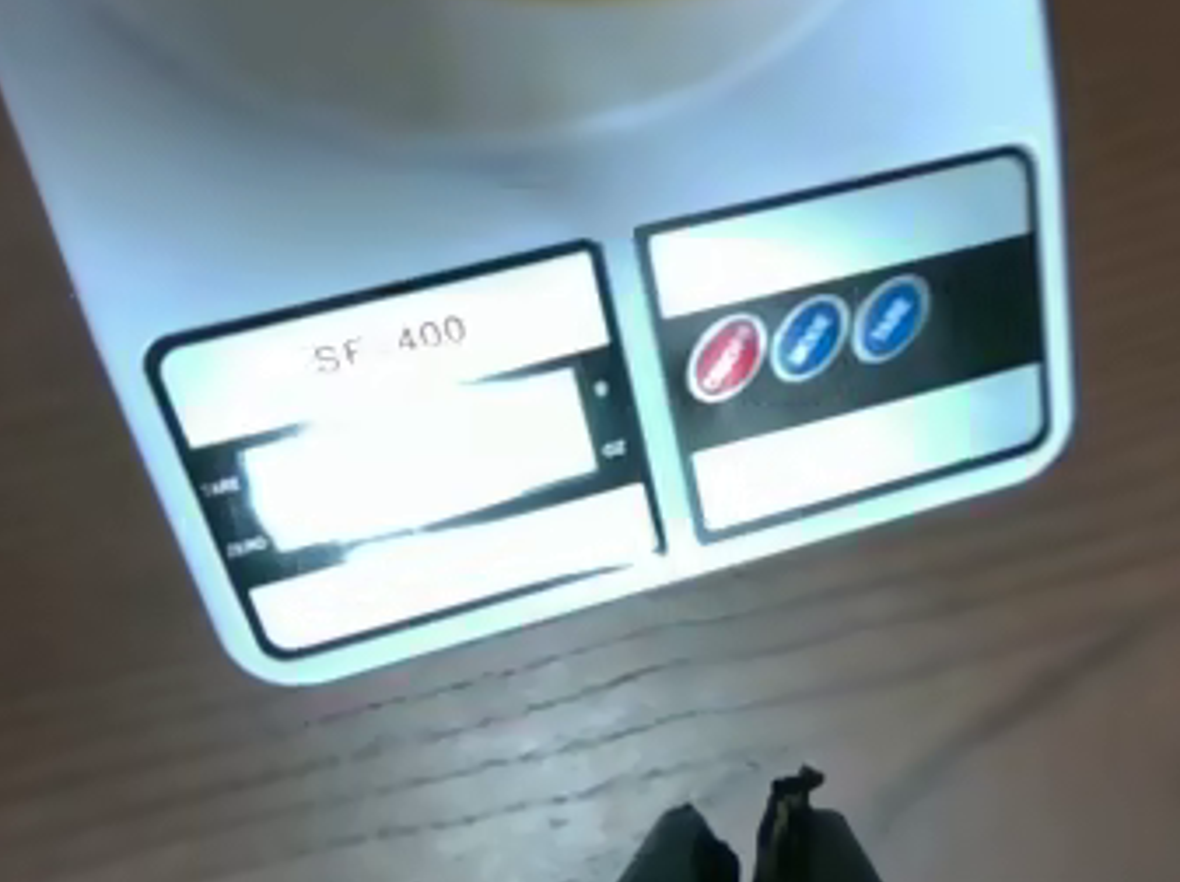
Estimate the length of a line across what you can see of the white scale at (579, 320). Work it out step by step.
True size ≈ 15.1 cm
Edges: (69, 268), (1058, 206)
Apparent size = √((1058 - 69)² + (268 - 206)²) = 991 px
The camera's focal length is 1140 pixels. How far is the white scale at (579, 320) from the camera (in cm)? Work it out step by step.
Distance from the camera = focal length · true size / apparent size = 1140 · 15.1 / 991 = 17.4 cm
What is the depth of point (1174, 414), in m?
0.23
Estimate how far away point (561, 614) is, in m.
0.21
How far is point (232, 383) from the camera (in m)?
0.17
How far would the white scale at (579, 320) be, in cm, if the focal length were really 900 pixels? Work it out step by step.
Distance from the camera = focal length · true size / apparent size = 900 · 15.1 / 991 = 13.7 cm
